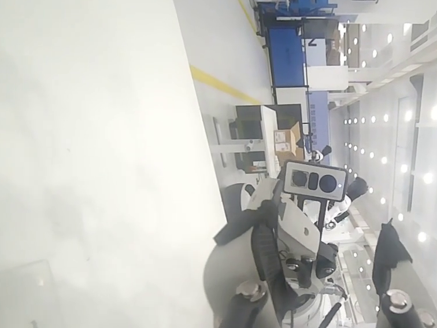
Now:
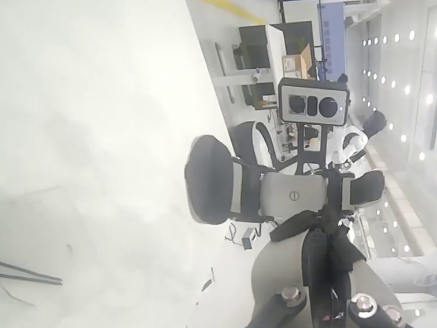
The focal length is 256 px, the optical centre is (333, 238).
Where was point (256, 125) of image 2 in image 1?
[246, 186]
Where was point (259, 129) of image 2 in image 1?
[248, 190]
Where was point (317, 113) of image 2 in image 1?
[317, 188]
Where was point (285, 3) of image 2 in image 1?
[278, 89]
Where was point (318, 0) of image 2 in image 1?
[306, 88]
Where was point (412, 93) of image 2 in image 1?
[388, 163]
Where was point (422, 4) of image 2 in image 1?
[393, 95]
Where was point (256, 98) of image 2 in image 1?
[247, 164]
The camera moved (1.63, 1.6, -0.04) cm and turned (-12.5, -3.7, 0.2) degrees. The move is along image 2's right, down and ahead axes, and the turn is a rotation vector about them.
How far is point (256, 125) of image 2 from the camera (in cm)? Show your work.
Same point in image 1: (246, 186)
Lens distortion: small
Corrected for the turn = (246, 186) rotated by (12.5, 3.7, -0.2) degrees = (258, 126)
Parallax in x = 258 - 256 = 2 px, too small to triangulate
Depth by eye ≈ 239.7 cm
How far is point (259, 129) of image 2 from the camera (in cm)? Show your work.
Same point in image 1: (248, 190)
Lens distortion: small
Corrected for the turn = (248, 190) rotated by (12.5, 3.7, -0.2) degrees = (261, 131)
Parallax in x = 261 - 259 = 2 px, too small to triangulate
Depth by eye ≈ 245.5 cm
